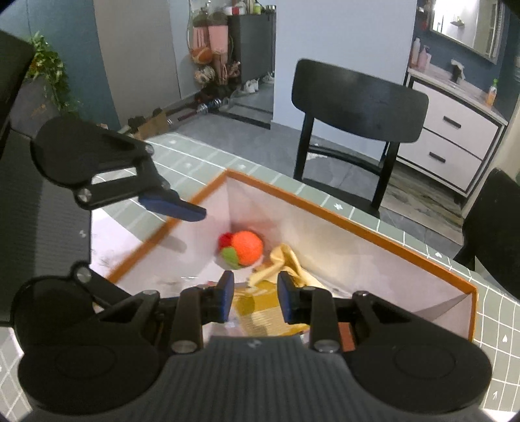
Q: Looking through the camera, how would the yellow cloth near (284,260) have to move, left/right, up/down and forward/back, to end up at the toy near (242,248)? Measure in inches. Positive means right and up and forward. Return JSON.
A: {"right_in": -1.9, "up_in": 0.5, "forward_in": 0.1}
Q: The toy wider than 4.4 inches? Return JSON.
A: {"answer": false}
